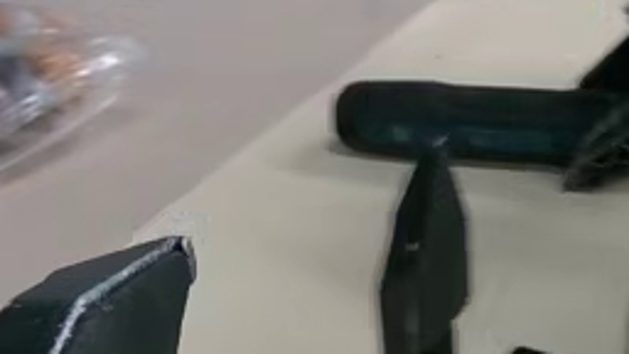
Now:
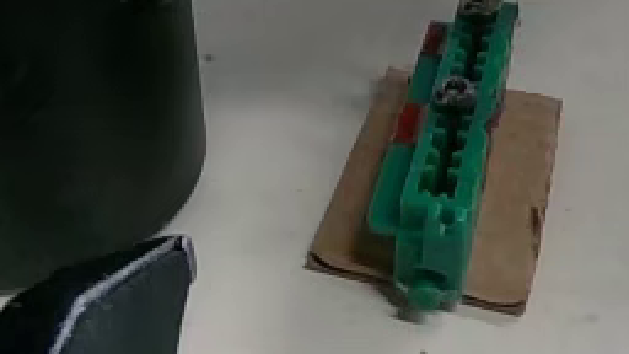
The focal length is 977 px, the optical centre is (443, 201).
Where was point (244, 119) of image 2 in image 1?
out of view
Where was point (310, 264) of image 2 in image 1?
out of view
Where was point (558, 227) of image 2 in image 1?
out of view
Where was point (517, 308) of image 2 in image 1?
out of view
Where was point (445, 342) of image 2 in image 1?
out of view
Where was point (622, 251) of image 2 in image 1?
out of view
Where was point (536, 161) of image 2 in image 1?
out of view
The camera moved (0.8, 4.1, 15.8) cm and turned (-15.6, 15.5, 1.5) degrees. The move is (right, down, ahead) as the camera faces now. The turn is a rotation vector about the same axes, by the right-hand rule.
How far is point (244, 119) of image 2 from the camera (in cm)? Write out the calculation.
In image 1: out of view, so can't triangulate
Estimated depth ≈ 14.4 cm
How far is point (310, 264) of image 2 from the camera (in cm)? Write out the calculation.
In image 1: out of view, so can't triangulate
Estimated depth ≈ 12.6 cm
